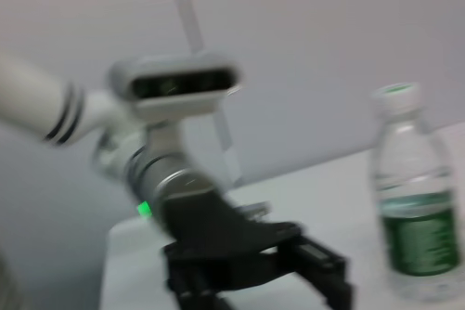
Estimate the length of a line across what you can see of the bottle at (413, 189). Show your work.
Actual size ≈ 17.8 cm
Edges: (393, 84), (436, 301)
Size in pixels = sqrt((436 - 393)^2 + (301 - 84)^2) = 221 px
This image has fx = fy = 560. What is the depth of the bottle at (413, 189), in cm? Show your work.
Depth = focal length * actual size / size in pixels = 560 * 17.8 / 221 = 45.1 cm
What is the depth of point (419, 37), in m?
0.80
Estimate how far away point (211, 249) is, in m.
0.35
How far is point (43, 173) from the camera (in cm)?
85.0
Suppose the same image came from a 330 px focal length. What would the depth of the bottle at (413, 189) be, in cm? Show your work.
Depth = focal length * actual size / size in pixels = 330 * 17.8 / 221 = 26.6 cm
